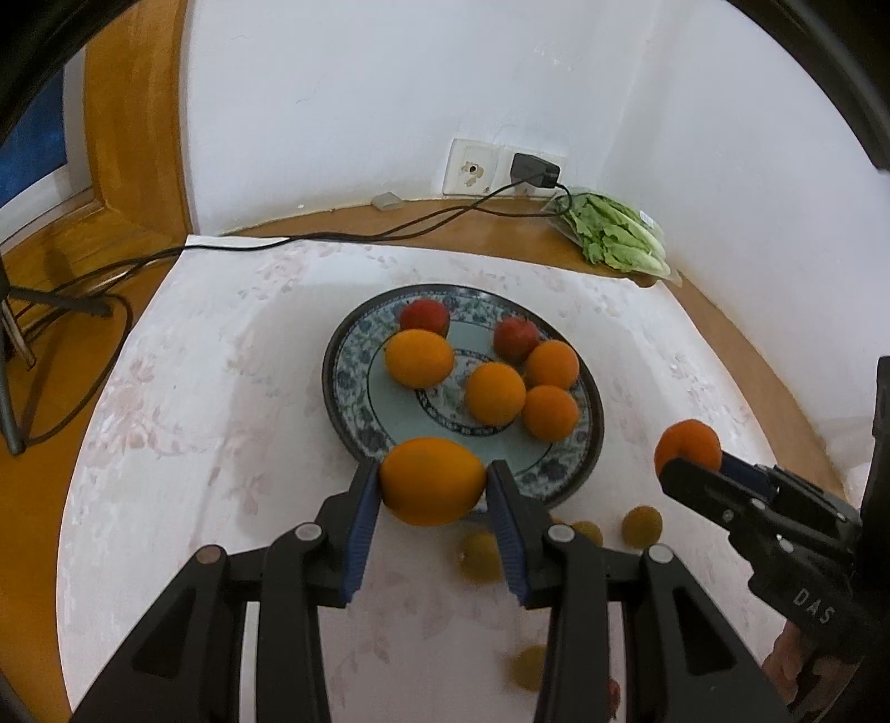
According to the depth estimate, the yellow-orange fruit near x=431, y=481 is 10.4 cm from the camera.
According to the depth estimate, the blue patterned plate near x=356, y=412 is 17.8 cm from the camera.
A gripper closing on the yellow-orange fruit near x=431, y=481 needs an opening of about 3.5 cm.
